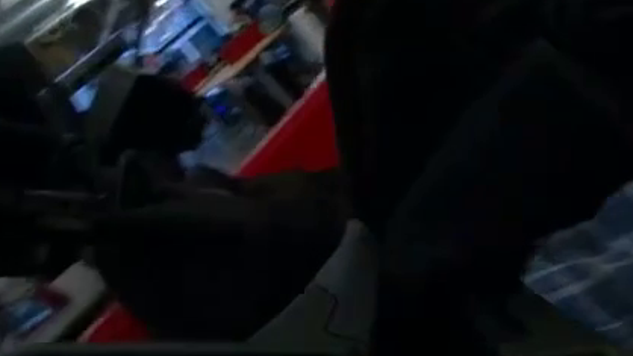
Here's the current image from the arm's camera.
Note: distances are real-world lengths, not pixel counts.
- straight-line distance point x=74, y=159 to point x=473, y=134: 21.4 cm
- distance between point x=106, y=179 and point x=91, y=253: 3.4 cm
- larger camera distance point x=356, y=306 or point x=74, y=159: Point x=74, y=159
